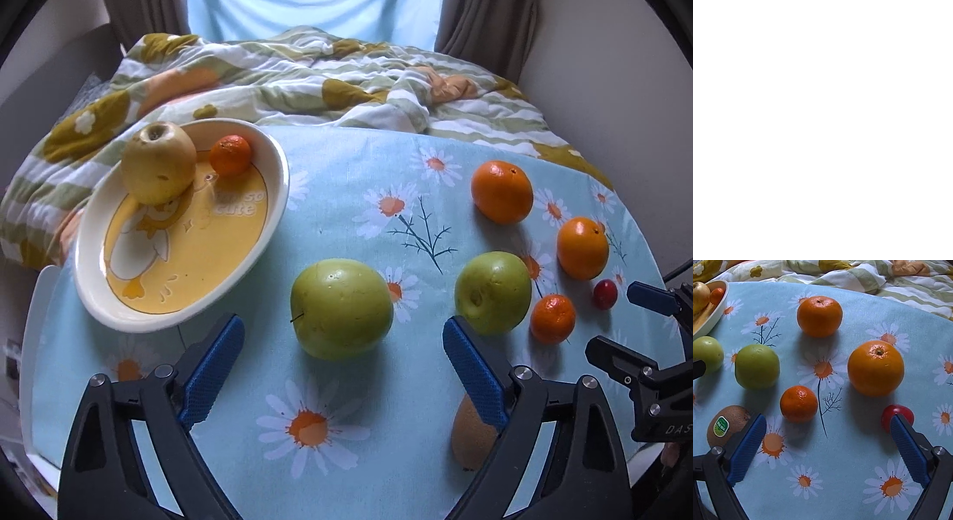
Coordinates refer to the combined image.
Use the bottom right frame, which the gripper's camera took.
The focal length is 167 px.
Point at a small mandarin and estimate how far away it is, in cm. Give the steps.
Position in the image: (799, 404)
Edge pixels: (792, 386), (804, 422)
Apparent size = √((804 − 792)² + (422 − 386)²) = 38 px
Real size ≈ 3.5 cm
Distance from the camera = focal length × real size ÷ apparent size = 167 × 3.5 ÷ 38 = 15.4 cm
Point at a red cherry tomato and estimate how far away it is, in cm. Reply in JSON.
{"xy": [896, 409], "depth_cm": 14.6}
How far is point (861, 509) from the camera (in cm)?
12.1
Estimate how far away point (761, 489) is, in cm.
13.5
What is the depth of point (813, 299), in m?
0.193
